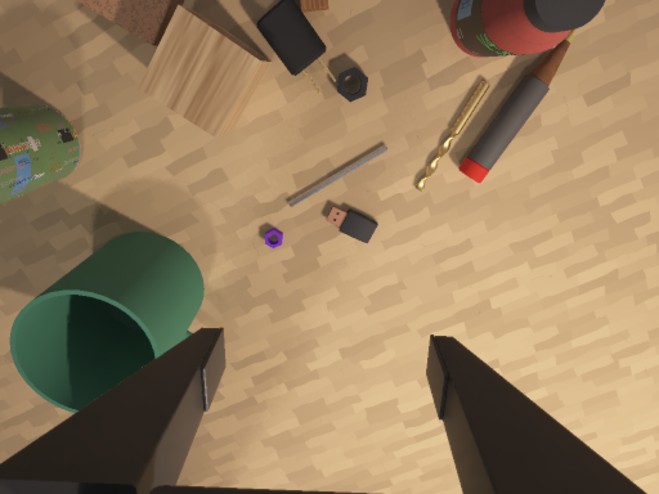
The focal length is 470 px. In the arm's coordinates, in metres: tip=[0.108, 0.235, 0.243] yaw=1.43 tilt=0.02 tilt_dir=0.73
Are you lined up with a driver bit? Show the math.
Driver bit: pixel (339, 175)
Going straight down, the gripper lands at: (330, 189)
Offset right in the picture ≈ 0.006 m
Offset up in the picture ≈ 0.012 m
Picture right, in the arm's axes = (cos(yaw), sin(yaw)) = (cos(1.43), sin(1.43)) = (0.140, 0.990)
Picture up, in the arm's axes = (-sin(yaw), cos(yaw)) = (-0.990, 0.140)
Move = offset right × picture right + offset up × picture up = 0.006 × (0.140, 0.990) + 0.012 × (-0.990, 0.140) = (-0.011, 0.008) m
Goal = tip + move = (0.108, 0.235) + (-0.011, 0.008) = (0.097, 0.243) m
Length of the move = √((-0.011)² + 0.008²) = 0.014 m
Lined up (within 0.02 m)? 0.014 < 0.02, so yes
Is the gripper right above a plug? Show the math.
Plug: pixel (353, 223)
Going straight down, the gripper lands at: (330, 189)
Offset right in the picture ≈ 0.017 m
Offset up in the picture ≈ -0.023 m
Picture right, in the arm's axes = (cos(yaw), sin(yaw)) = (cos(1.43), sin(1.43)) = (0.140, 0.990)
Picture up, in the arm's axes = (-sin(yaw), cos(yaw)) = (-0.990, 0.140)
Move = offset right × picture right + offset up × picture up = 0.017 × (0.140, 0.990) + (-0.023) × (-0.990, 0.140) = (0.025, 0.014) m
Goal = tip + move = (0.108, 0.235) + (0.025, 0.014) = (0.133, 0.249) m
Length of the move = √(0.025² + 0.014²) = 0.029 m
Lined up (within 0.02 m)? 0.029 ≥ 0.02, so no
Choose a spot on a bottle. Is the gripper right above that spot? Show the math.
Bottle: pixel (516, 25)
Going straight down, the gripper lands at: (330, 189)
Offset right in the picture ≈ 0.084 m
Offset up in the picture ≈ 0.104 m
Picture right, in the arm's axes = (cos(yaw), sin(yaw)) = (cos(1.43), sin(1.43)) = (0.140, 0.990)
Picture up, in the arm's axes = (-sin(yaw), cos(yaw)) = (-0.990, 0.140)
Move = offset right × picture right + offset up × picture up = 0.084 × (0.140, 0.990) + 0.104 × (-0.990, 0.140) = (-0.091, 0.098) m
Goal = tip + move = (0.108, 0.235) + (-0.091, 0.098) = (0.017, 0.333) m
Length of the move = √((-0.091)² + 0.098²) = 0.134 m
Lined up (within 0.02 m)? 0.134 ≥ 0.02, so no
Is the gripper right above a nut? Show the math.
Nut: pixel (270, 242)
Going straight down, the gripper lands at: (330, 189)
Offset right in the picture ≈ -0.044 m
Offset up in the picture ≈ -0.042 m
Picture right, in the arm's axes = (cos(yaw), sin(yaw)) = (cos(1.43), sin(1.43)) = (0.140, 0.990)
Picture up, in the arm's axes = (-sin(yaw), cos(yaw)) = (-0.990, 0.140)
Move = offset right × picture right + offset up × picture up = -0.044 × (0.140, 0.990) + (-0.042) × (-0.990, 0.140) = (0.035, -0.049) m
Goal = tip + move = (0.108, 0.235) + (0.035, -0.049) = (0.143, 0.186) m
Length of the move = √(0.035² + (-0.049)²) = 0.060 m
Lined up (within 0.02 m)? 0.060 ≥ 0.02, so no
